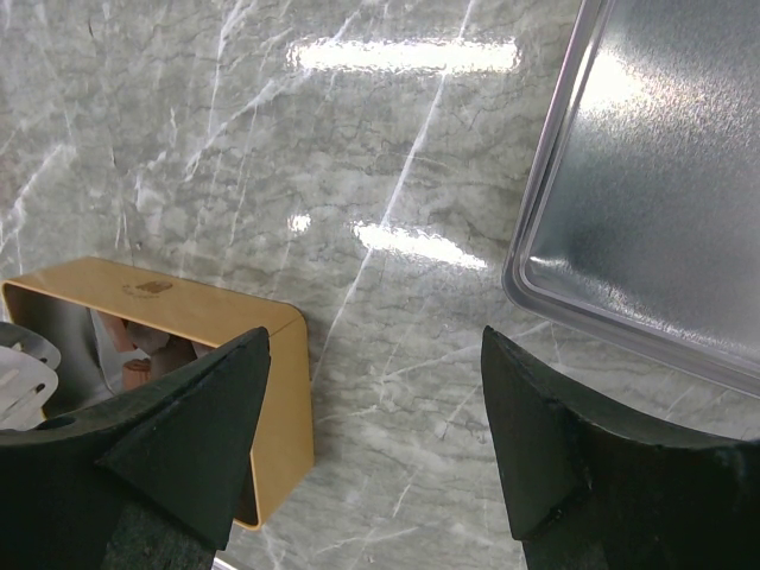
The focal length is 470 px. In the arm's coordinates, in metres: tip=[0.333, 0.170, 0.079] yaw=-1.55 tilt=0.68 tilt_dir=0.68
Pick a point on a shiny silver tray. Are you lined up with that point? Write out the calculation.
Shiny silver tray: pixel (634, 252)
Where the gripper would land if lowered straight down: (445, 276)
Gap right in the picture ≈ 0.071 m
Gap up in the picture ≈ 0.021 m
Picture right, in the arm's axes = (cos(yaw), sin(yaw)) = (cos(-1.55), sin(-1.55)) = (0.021, -1.000)
Picture up, in the arm's axes = (-sin(yaw), cos(yaw)) = (1.000, 0.021)
Move = gap right × picture right + gap up × picture up = 0.071 × (0.021, -1.000) + 0.021 × (1.000, 0.021) = (0.022, -0.071) m
Goal = tip + move = (0.333, 0.170) + (0.022, -0.071) = (0.355, 0.099) m
Length of the move = √(0.022² + (-0.071)²) = 0.074 m
Lined up (within 0.02 m)? 0.074 ≥ 0.02, so no
